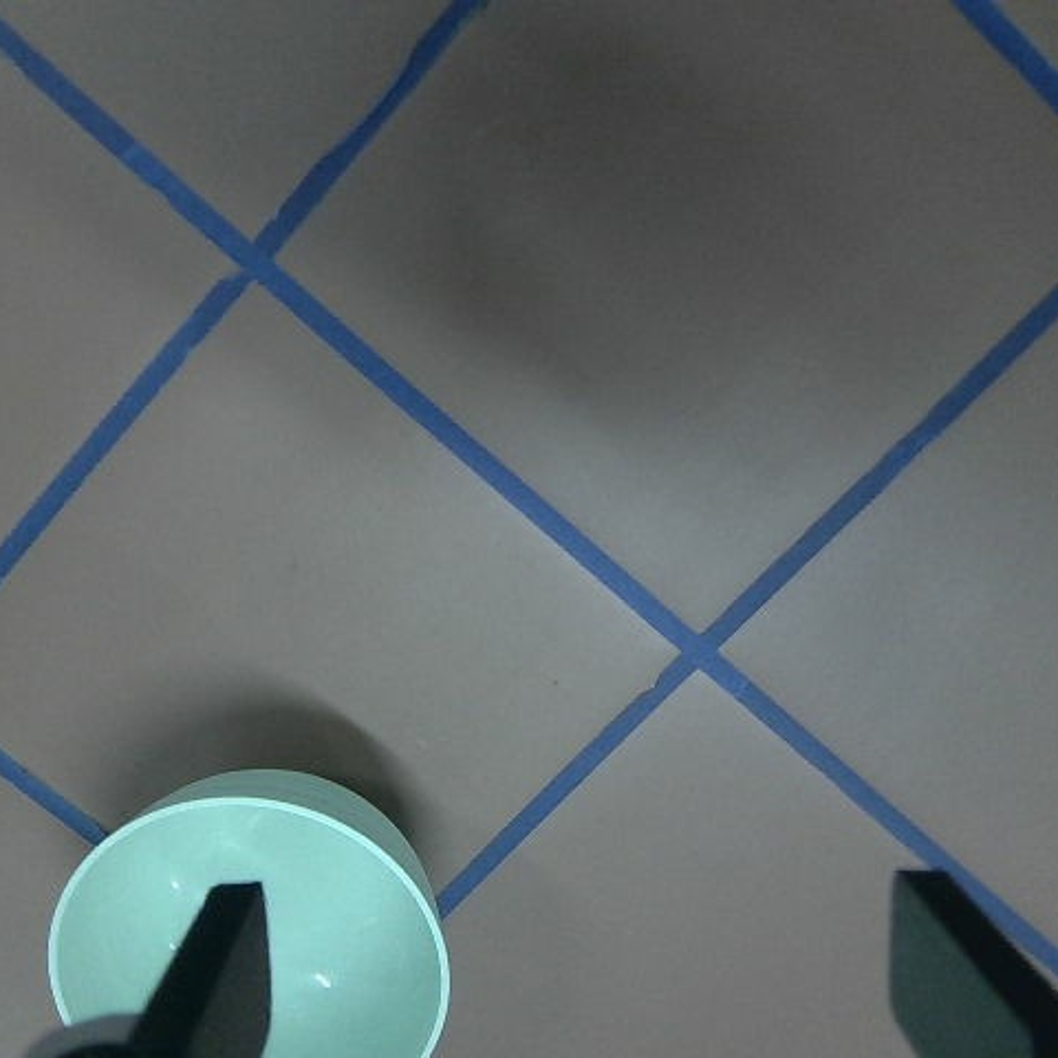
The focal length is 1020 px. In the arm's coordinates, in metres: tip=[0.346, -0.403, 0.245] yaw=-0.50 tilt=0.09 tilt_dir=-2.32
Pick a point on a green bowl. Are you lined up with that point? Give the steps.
Green bowl: pixel (351, 913)
Going straight down, the gripper lands at: (542, 549)
Offset right in the image ≈ -0.081 m
Offset up in the image ≈ -0.152 m
Image right, in the arm's axes = (cos(yaw), sin(yaw)) = (cos(-0.50), sin(-0.50)) = (0.878, -0.479)
Image up, in the arm's axes = (-sin(yaw), cos(yaw)) = (0.479, 0.878)
Move = offset right * image right + offset up * image up = -0.081 * (0.878, -0.479) + (-0.152) * (0.479, 0.878) = (-0.144, -0.095) m
New position = tip + move = (0.346, -0.403) + (-0.144, -0.095) = (0.202, -0.498) m
Length of the move = sqrt((-0.144)^2 + (-0.095)^2) = 0.173 m
Lined up (within 0.02 m)? 0.173 >= 0.02, so no
